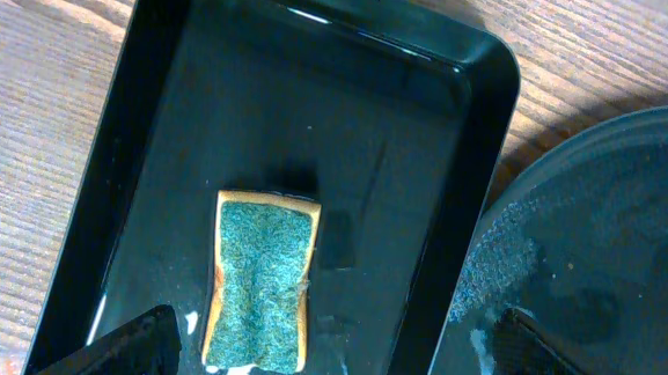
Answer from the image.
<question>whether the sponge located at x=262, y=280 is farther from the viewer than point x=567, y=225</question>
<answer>no</answer>
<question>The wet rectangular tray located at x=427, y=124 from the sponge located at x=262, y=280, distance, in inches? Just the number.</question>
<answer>5.2</answer>
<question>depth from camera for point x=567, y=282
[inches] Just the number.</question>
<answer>9.4</answer>
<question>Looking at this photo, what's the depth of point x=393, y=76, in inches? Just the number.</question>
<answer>8.8</answer>
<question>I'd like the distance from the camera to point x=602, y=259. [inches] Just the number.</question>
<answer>9.5</answer>
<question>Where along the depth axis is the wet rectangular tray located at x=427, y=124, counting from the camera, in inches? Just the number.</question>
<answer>8.9</answer>
